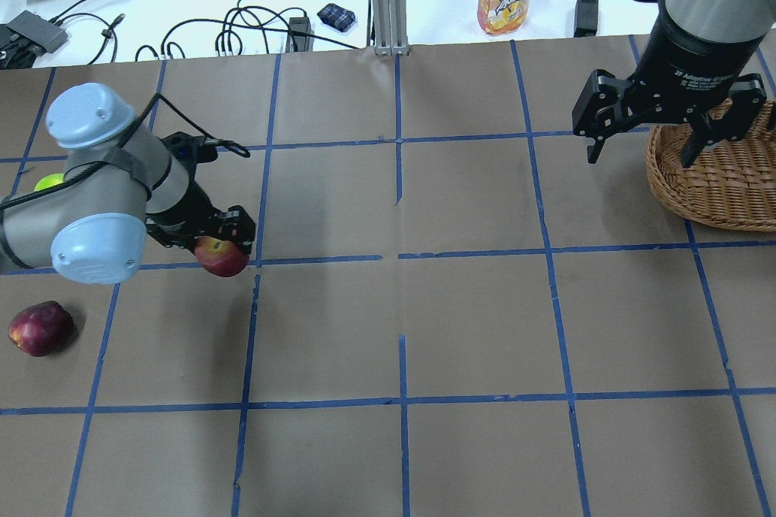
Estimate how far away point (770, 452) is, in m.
0.730
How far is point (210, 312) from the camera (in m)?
0.865
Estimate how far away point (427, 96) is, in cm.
102.7
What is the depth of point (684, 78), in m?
0.403
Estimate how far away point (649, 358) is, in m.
0.794
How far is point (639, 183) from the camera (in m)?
0.911
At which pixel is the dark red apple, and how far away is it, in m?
(42, 329), 0.795 m
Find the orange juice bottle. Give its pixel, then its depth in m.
(498, 15), 1.138 m
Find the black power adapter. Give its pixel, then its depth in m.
(300, 34), 1.184 m
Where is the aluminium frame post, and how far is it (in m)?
(389, 11), 0.972 m
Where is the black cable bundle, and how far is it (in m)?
(293, 22), 1.211 m
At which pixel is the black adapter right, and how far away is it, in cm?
(586, 9), 116.6 cm
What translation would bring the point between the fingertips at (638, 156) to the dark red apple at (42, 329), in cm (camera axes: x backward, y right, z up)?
-25.4, -78.2, -20.9
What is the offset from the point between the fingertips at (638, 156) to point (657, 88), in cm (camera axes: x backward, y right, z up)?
11.5, -3.9, 3.2
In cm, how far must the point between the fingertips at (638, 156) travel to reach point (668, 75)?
14.0
